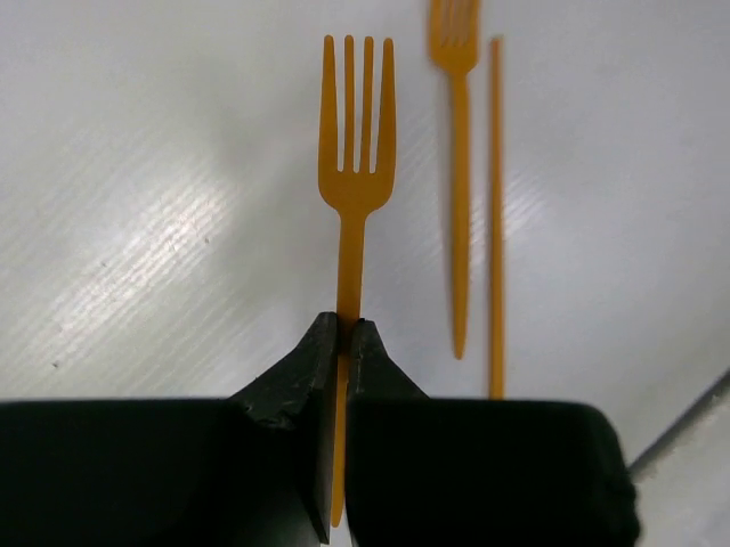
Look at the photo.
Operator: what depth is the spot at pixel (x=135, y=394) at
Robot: approx. 18.9 centimetres
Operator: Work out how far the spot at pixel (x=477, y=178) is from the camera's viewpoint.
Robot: approx. 20.5 centimetres
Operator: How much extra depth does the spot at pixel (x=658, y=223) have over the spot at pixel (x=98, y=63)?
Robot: approx. 7.1 centimetres
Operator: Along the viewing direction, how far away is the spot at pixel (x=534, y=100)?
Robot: approx. 20.4 centimetres
